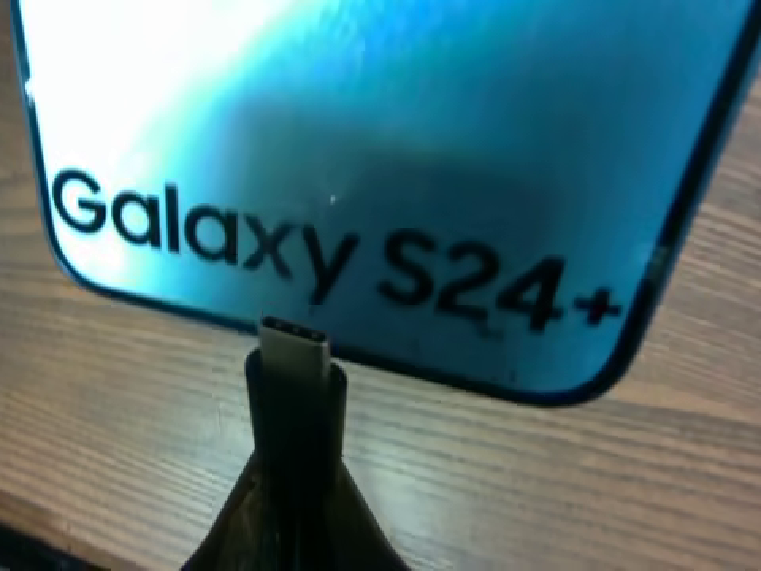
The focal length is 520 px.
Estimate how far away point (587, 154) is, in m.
0.047
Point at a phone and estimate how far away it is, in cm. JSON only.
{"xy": [403, 173], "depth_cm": 5.3}
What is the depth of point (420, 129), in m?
0.051
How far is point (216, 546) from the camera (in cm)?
6.1
